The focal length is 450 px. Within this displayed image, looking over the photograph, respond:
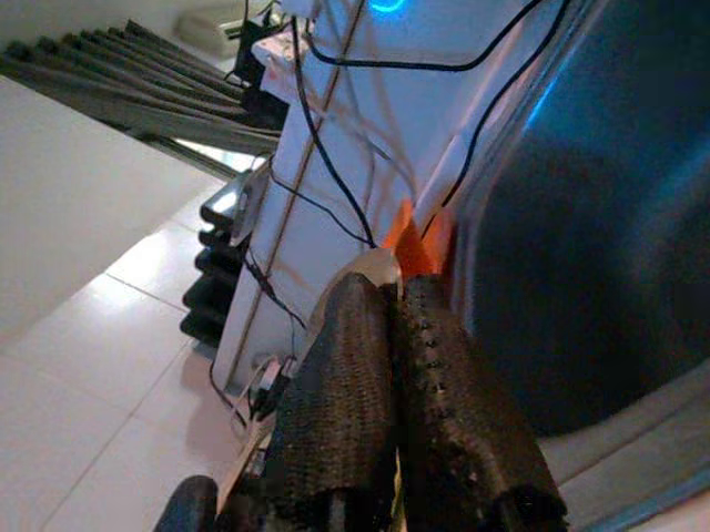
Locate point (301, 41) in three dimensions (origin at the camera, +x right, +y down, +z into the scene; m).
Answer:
(-0.060, -0.245, 0.495)

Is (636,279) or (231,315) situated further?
(231,315)

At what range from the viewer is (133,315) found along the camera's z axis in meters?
1.008

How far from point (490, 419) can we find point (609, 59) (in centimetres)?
41.8

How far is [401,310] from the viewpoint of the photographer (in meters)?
0.081

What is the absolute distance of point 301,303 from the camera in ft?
2.432

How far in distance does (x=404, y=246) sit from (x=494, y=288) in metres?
0.085

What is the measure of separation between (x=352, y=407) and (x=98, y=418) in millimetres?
957

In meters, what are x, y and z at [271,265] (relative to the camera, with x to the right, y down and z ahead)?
(-0.134, 0.011, 0.707)

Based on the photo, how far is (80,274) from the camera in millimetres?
1035

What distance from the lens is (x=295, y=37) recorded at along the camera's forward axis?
0.487m

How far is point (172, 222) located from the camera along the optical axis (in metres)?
1.274

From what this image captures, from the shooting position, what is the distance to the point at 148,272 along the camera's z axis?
43.75 inches

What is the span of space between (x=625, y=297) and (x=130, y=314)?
0.983 m

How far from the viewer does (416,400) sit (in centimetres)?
6.5

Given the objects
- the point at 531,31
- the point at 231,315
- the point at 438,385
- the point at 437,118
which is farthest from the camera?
the point at 231,315

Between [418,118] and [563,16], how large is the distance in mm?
174

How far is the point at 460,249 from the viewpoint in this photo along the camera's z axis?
1.355ft

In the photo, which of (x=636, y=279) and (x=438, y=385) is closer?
(x=438, y=385)

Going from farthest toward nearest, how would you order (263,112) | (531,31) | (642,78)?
(263,112)
(531,31)
(642,78)

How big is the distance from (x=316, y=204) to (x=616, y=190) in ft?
1.190

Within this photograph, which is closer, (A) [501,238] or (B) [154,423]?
(A) [501,238]

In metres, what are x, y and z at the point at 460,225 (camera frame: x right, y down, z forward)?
(0.108, -0.034, 0.446)
